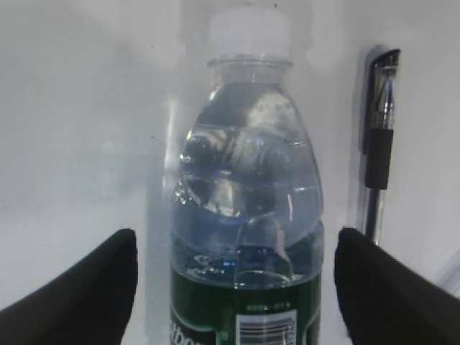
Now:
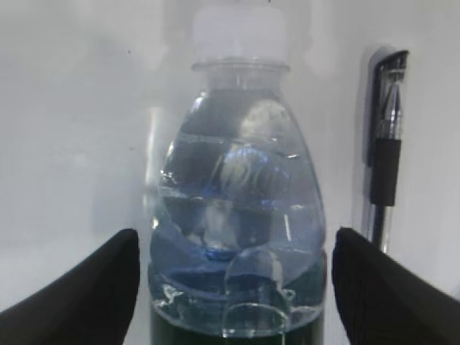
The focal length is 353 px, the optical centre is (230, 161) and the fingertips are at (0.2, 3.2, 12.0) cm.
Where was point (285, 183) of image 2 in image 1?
[287, 165]
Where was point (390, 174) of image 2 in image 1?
[383, 160]
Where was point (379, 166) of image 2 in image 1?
[373, 153]
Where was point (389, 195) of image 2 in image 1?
[382, 180]
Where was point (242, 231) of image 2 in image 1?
[251, 204]
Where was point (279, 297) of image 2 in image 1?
[282, 257]
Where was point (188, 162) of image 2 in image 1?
[204, 147]
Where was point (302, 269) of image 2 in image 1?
[302, 235]
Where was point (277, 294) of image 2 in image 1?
[280, 255]
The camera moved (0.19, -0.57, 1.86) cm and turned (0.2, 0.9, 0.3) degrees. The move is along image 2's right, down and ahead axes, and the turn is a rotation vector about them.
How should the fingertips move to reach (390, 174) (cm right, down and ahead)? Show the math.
Match in image 1: (383, 160)
Lens distortion: small
Corrected for the turn = (383, 160) rotated by (-0.2, -0.9, -0.3) degrees = (376, 160)
Shift in x = 376 - 390 = -14 px
Pixels from centre = 376 - 230 = 146 px
Depth = (focal length * move right - pixels from centre * move ahead) / shift = (353 * 0.19 - 146 * 1.86) / (-14) = (67.07 - 271.56) / (-14) = -204.49 / (-14) = 14.6 cm
Right of the camera = (x - centre x) * depth / focal length = (390 - 230) * 14.6 / 353 = 6.6 cm
Down from the camera = (y - centre y) * depth / focal length = (174 - 161) * 14.6 / 353 = 0.5 cm
Offset = (right, down, depth) - fingertips = (6.6, 0.5, 14.6) - (0.2, 3.2, 12.0) = (6.4, -2.7, 2.6) cm
Between the fingers? no
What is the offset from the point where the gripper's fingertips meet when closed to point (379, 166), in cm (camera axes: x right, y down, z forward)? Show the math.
Match in image 1: (373, 153)
Lens distortion: small
Corrected for the turn = (373, 153) rotated by (-0.2, -0.9, -0.3) degrees = (367, 154)
Shift in x = 367 - 379 = -12 px
Pixels from centre = 367 - 230 = 137 px
Depth = (focal length * move right - pixels from centre * move ahead) / shift = (353 * 0.19 - 137 * 1.86) / (-12) = (67.07 - 254.82) / (-12) = -187.75 / (-12) = 15.6 cm
Right of the camera = (x - centre x) * depth / focal length = (379 - 230) * 15.6 / 353 = 6.6 cm
Down from the camera = (y - centre y) * depth / focal length = (166 - 161) * 15.6 / 353 = 0.2 cm
Offset = (right, down, depth) - fingertips = (6.6, 0.2, 15.6) - (0.2, 3.2, 12.0) = (6.4, -3.0, 3.6) cm
Between the fingers? no
